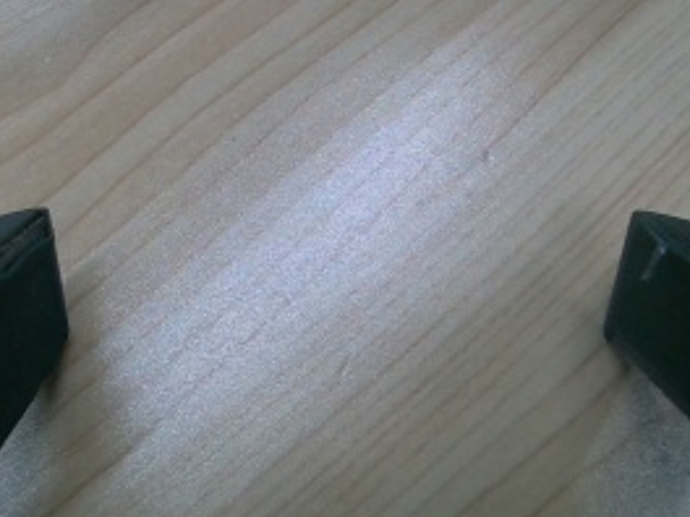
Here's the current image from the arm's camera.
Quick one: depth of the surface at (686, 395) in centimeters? 7.8 cm
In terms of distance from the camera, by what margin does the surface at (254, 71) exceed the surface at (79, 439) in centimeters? 2.8 cm
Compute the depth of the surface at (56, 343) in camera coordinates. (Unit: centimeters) 9.1 cm
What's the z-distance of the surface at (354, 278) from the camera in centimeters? 10.3 cm
